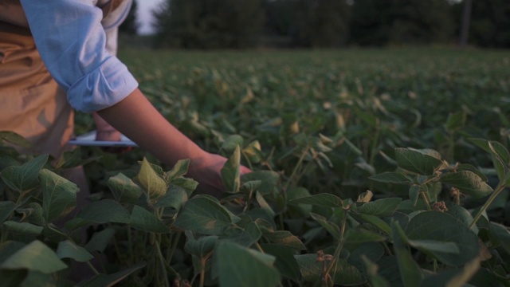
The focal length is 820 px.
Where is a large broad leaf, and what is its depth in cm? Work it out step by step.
Pixel: (444, 234)
Edges: (410, 220), (477, 254)
Size in pixels = √((477 − 410)² + (254 − 220)²) = 75 px
Physical size ≈ 11.8 cm
Distance = focal length × physical size ÷ size in pixels = 820 × 11.8 ÷ 75 = 129.0 cm
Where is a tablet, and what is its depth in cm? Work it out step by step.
Pixel: (94, 143)
Edges: (69, 140), (135, 143)
Size in pixels = √((135 − 69)² + (143 − 140)²) = 66 px
Physical size ≈ 16.6 cm
Distance = focal length × physical size ÷ size in pixels = 820 × 16.6 ÷ 66 = 206.2 cm
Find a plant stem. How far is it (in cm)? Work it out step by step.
Pixel: (339, 245)
Edges: (327, 275), (347, 210)
Size in pixels = √((347 − 327)² + (275 − 210)²) = 68 px
Physical size ≈ 10.8 cm
Distance = focal length × physical size ÷ size in pixels = 820 × 10.8 ÷ 68 = 130.2 cm
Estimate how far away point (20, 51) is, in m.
1.905
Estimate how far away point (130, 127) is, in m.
1.658
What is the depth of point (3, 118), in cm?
188.6
